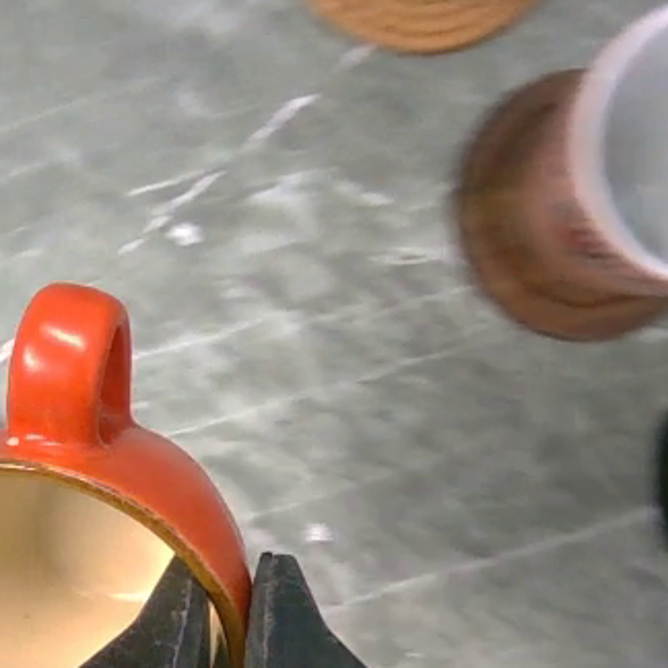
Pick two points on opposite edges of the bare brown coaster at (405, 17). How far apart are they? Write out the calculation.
Actual size ~ 7.2 cm
Edges: (314, 10), (530, 10)
Size in pixels = 530 - 314 = 216 px
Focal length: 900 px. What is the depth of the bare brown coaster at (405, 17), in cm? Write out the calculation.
Distance = focal length * actual size / size in pixels = 900 * 7.2 / 216 = 30.0 cm
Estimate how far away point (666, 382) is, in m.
0.311
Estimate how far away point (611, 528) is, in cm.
31.5
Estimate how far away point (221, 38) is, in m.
0.300
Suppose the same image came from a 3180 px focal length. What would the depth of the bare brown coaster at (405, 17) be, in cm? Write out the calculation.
Distance = focal length * actual size / size in pixels = 3180 * 7.2 / 216 = 106.0 cm
